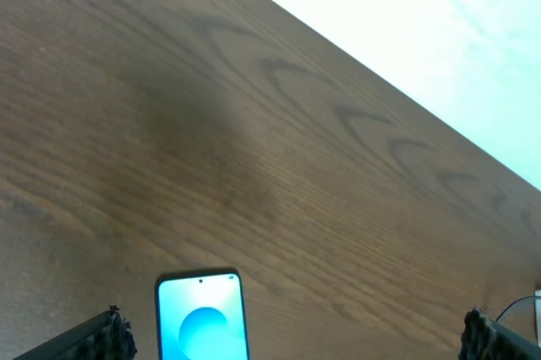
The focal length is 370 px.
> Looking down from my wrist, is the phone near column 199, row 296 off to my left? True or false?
true
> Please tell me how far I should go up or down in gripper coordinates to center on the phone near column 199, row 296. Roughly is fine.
Down 5 inches.
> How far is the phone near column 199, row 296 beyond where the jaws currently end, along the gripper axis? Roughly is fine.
Approx. 7 inches.
